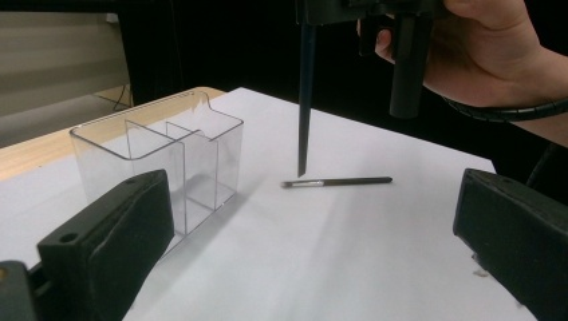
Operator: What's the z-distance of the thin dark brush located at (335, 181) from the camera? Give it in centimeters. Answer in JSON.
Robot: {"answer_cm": 36.0}
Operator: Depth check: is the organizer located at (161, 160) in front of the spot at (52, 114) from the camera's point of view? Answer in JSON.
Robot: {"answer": true}
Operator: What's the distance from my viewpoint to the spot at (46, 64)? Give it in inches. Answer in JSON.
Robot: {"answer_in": 48.0}
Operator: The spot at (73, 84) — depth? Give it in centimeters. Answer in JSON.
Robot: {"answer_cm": 134.7}
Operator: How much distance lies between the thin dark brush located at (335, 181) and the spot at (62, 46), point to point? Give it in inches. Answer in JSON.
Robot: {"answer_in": 57.1}
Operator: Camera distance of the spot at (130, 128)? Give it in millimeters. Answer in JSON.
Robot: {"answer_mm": 222}
